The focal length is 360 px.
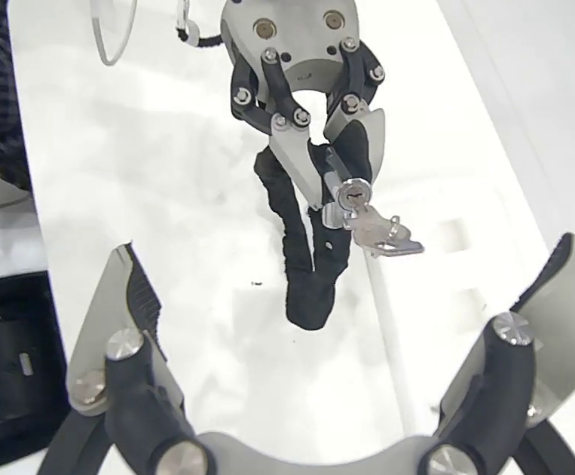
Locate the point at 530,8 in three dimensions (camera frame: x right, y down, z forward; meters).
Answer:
(0.990, -0.947, 1.297)

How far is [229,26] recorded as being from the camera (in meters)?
0.189

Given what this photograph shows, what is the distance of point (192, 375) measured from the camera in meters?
0.407

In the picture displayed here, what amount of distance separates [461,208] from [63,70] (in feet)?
1.717

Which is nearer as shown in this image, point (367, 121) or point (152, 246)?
point (367, 121)

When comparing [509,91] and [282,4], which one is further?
[509,91]

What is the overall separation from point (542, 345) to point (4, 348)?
2.862ft

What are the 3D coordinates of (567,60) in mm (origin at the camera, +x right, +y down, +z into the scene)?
(1117, -714, 1259)

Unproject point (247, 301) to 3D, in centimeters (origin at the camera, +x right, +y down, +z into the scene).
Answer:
(-4.8, 7.3, 42.5)

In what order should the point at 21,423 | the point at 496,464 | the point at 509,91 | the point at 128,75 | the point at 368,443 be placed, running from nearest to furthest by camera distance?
the point at 496,464 < the point at 368,443 < the point at 128,75 < the point at 21,423 < the point at 509,91

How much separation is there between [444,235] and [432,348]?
136mm

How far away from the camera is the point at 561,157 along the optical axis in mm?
1176

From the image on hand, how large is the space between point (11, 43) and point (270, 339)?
48.4 cm

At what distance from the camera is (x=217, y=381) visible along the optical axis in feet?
1.339

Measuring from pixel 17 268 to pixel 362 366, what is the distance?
603 mm

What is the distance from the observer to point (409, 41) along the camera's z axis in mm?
509

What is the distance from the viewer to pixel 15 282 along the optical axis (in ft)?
2.213

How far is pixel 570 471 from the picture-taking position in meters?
0.068

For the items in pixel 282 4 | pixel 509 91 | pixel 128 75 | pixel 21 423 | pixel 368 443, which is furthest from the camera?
pixel 509 91

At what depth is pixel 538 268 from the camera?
446mm

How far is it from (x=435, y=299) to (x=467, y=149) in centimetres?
22.6

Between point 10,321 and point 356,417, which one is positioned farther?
point 10,321

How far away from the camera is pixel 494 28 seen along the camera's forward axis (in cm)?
125.8
